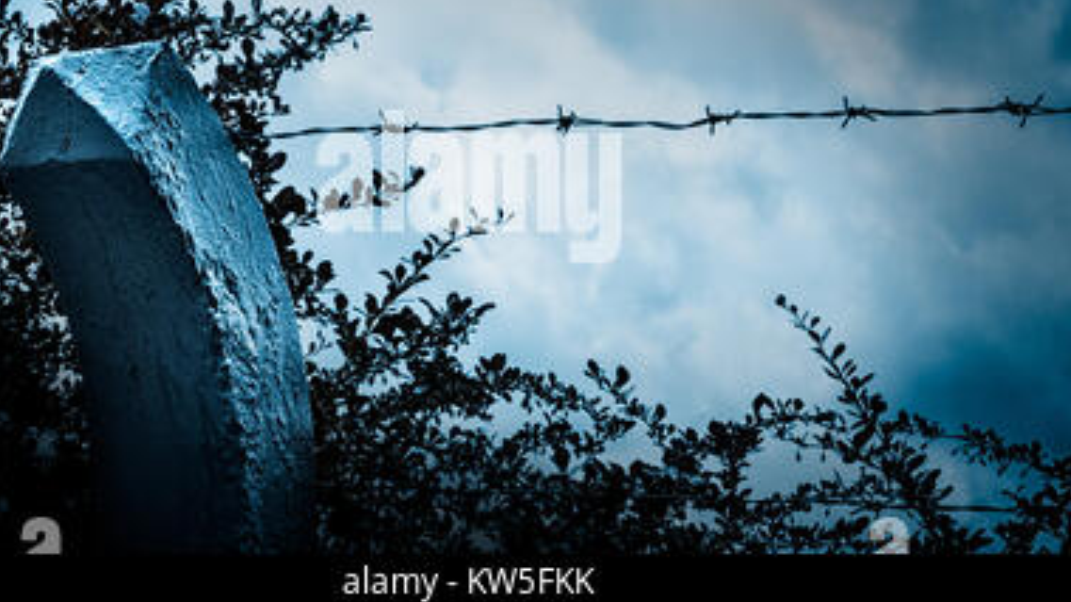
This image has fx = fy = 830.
The weathered post top sits 50.9cm from the camera.
The vector from the surface at (617, 487) to the weathered post top at (165, 306) has a length of 38.9cm.
Looking at the surface at (122, 422) and the surface at (617, 487), the camera sits closer to the surface at (122, 422).
